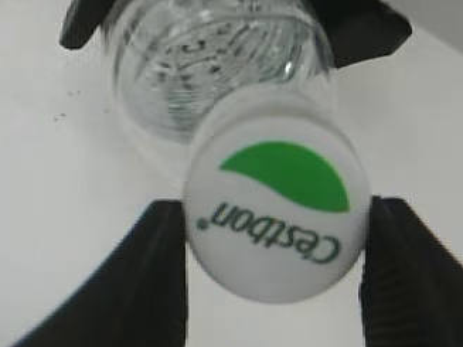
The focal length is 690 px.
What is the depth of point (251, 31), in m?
0.168
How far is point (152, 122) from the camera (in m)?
0.180
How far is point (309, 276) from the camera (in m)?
0.115
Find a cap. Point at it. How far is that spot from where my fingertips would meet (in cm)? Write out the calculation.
Where the fingertips would meet: at (278, 256), depth ≈ 12.1 cm
Cap: at (275, 204), depth ≈ 11.2 cm
Forward = object depth - fingertip depth = 11.2 - 12.1 = -0.9 cm
Right of the fingertips ≈ 0.0 cm
Down from the fingertips ≈ -1.0 cm
Total distance = √(forward² + right² + down²) = √((-0.9)² + 0.0² + (-1.0)²) = 1.3 cm
